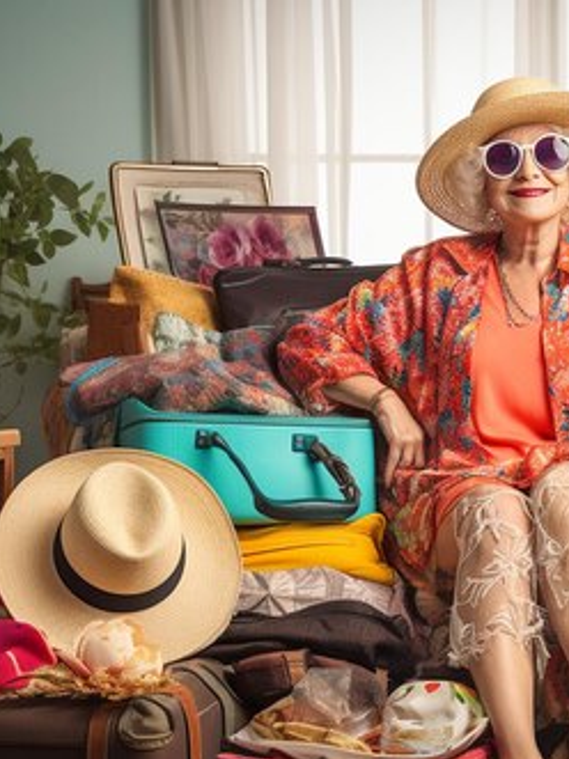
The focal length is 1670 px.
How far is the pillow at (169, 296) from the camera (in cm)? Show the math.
Endpoints: (108, 287), (214, 313)
Actual size ≈ 22.7 cm
Size in pixels = √((214 − 108)² + (313 − 287)²) = 109 px
Depth = focal length × actual size ÷ size in pixels = 1670 × 22.7 ÷ 109 = 347.8 cm
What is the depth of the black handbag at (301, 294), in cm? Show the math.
Endpoints: (213, 290), (392, 266)
Actual size ≈ 38.2 cm
Size in pixels = √((392 − 213)² + (290 − 266)²) = 181 px
Depth = focal length × actual size ÷ size in pixels = 1670 × 38.2 ÷ 181 = 352.5 cm
